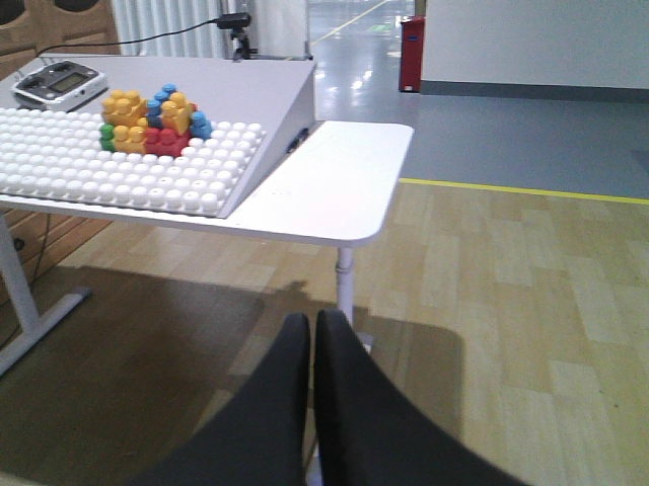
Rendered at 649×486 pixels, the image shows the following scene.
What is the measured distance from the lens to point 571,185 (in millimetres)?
2550

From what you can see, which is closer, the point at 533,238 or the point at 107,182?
the point at 107,182

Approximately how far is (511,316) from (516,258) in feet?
1.222

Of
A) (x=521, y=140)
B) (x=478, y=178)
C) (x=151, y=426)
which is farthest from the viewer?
(x=521, y=140)

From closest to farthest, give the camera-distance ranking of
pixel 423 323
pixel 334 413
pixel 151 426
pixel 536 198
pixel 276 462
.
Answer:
pixel 276 462 < pixel 334 413 < pixel 151 426 < pixel 423 323 < pixel 536 198

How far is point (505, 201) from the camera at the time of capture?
2.329 meters

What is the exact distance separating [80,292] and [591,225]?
6.563ft

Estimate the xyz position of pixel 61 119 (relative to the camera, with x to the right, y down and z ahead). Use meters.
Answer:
(-0.510, -0.209, 1.019)

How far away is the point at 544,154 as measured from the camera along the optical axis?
2940 mm

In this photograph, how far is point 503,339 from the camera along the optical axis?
4.913 feet

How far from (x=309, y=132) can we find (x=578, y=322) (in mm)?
1049

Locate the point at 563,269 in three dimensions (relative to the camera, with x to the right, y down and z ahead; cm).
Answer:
(90.1, 16.9, 182.6)

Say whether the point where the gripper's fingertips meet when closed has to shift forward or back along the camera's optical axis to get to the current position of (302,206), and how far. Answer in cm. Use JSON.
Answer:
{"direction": "forward", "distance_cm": 70.9}

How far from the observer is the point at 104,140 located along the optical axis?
3.012 ft

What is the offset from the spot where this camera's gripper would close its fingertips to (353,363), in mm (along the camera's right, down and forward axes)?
(7, -4, -29)

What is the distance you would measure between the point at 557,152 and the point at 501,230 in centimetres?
117.3

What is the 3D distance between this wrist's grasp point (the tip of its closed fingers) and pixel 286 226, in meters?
0.652

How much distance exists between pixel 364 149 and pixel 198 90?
40.0cm

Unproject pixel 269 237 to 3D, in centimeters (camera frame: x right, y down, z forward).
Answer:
(-6.8, 2.2, 76.4)

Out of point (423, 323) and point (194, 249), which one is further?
point (194, 249)

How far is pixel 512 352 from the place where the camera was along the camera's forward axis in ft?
4.740

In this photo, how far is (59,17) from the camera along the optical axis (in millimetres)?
1822

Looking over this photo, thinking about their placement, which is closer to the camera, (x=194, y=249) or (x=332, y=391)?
(x=332, y=391)

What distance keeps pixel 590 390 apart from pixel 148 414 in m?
1.134

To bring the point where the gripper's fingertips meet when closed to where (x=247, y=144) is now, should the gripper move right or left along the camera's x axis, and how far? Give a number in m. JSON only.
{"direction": "left", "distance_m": 0.120}

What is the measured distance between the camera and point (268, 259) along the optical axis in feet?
6.365

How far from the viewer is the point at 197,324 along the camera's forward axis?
1595mm
